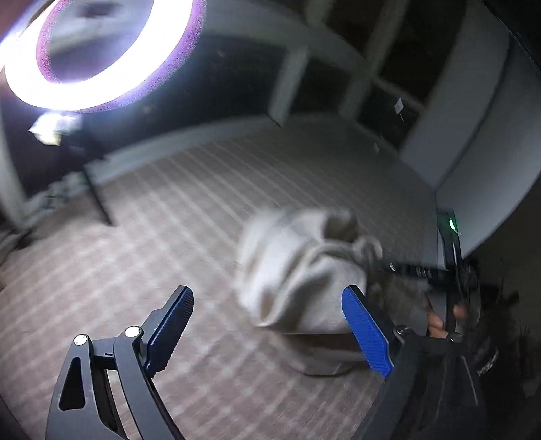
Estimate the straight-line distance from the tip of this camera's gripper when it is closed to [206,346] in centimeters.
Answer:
19.6

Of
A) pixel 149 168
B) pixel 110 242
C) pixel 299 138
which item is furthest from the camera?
pixel 299 138

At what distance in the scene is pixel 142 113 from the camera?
14.95 inches

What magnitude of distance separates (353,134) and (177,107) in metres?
0.948

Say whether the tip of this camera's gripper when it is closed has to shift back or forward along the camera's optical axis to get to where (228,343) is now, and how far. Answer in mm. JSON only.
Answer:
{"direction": "forward", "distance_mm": 132}

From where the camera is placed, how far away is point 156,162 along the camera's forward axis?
0.444 metres

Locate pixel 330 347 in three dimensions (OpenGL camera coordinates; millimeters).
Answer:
(97, -182, -272)

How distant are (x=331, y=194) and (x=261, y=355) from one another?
428 millimetres

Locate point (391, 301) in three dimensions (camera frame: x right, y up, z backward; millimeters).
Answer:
(263, -153, -367)

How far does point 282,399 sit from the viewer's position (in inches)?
8.82

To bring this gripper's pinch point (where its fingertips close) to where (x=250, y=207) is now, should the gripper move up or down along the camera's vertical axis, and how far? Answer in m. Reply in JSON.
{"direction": "up", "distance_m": 0.080}

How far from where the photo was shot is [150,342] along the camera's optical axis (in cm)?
6.3

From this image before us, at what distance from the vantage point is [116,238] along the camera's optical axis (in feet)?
0.994

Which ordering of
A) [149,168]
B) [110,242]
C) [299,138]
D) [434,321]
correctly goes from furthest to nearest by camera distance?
[299,138], [149,168], [110,242], [434,321]

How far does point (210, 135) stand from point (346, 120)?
1011mm

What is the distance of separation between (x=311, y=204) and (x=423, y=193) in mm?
808

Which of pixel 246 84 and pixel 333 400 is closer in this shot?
pixel 333 400

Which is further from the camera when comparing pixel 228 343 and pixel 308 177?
pixel 308 177

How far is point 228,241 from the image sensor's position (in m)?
0.371

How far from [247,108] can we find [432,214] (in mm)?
889

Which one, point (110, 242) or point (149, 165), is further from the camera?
point (149, 165)

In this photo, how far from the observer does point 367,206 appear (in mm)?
555

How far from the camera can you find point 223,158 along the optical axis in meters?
0.519

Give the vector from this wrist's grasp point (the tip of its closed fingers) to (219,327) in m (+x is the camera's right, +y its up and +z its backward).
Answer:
(-0.070, -0.108, -0.144)

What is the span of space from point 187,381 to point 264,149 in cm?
59.9

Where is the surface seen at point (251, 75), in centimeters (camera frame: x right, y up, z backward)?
(-5.2, 49.7, -53.7)

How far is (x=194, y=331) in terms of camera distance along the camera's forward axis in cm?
25.7
